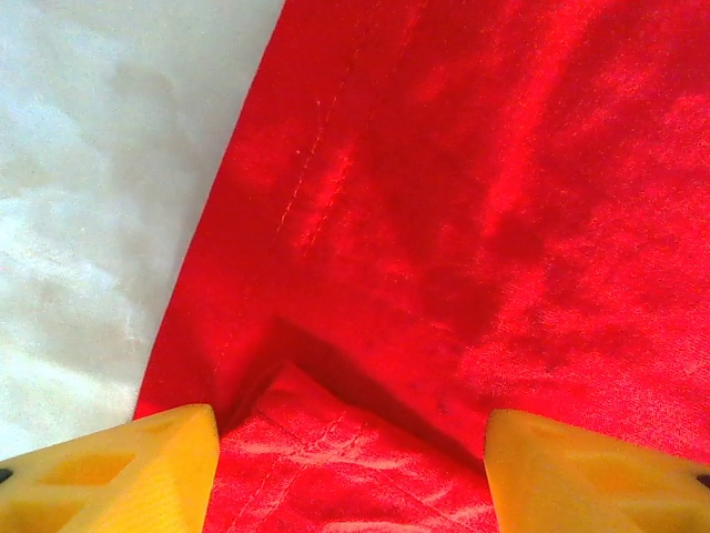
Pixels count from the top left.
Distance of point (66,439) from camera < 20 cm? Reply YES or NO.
YES
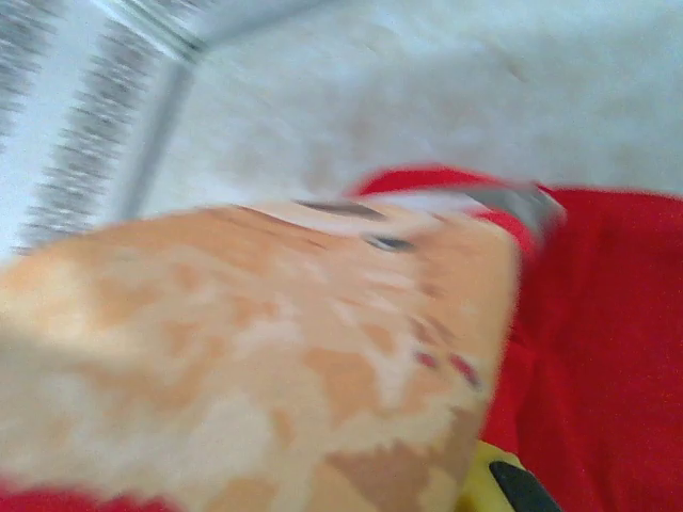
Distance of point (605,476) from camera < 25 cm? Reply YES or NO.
YES
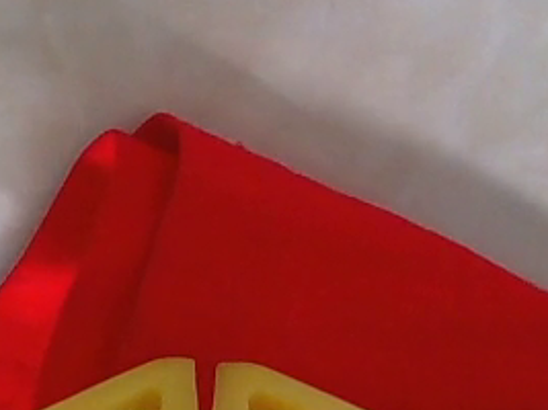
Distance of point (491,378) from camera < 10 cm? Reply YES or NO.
NO
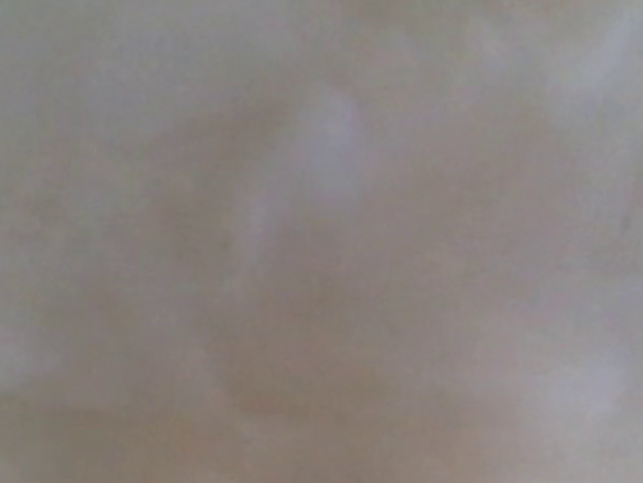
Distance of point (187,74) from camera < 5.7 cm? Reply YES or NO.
NO
